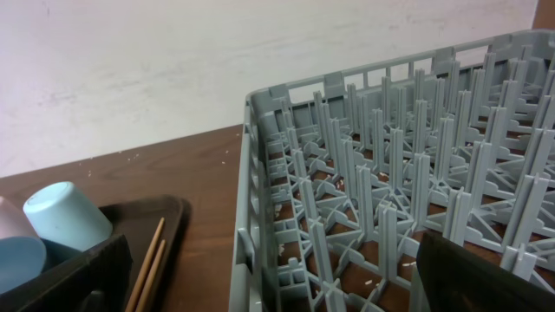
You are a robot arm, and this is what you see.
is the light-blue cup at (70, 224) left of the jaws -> Yep
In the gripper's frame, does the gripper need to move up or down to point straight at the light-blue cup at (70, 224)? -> down
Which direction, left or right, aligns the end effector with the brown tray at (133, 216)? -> left
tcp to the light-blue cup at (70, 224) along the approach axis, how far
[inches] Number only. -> 8.0
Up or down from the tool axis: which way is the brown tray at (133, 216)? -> down
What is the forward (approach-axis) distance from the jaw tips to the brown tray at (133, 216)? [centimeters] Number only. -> 26.0
